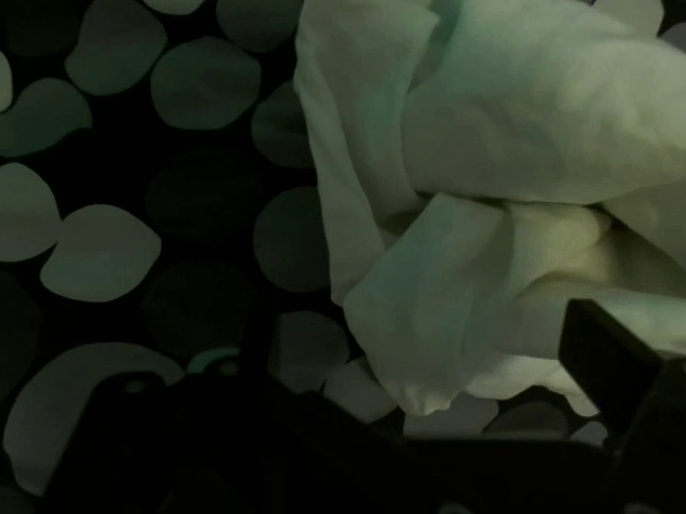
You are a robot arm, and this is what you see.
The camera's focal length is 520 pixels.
From where the camera stands, is point (x=163, y=112) or the white cloth at (x=516, y=171) closer? Answer in JSON. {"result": "white cloth at (x=516, y=171)"}
Between the bedspread at (x=73, y=243) and the white cloth at (x=516, y=171), what's the distance (inches)? Answer in JSON. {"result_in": 8}
Which one's nearer, point (x=519, y=219) or the bedspread at (x=73, y=243)? Answer in JSON. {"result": "point (x=519, y=219)"}
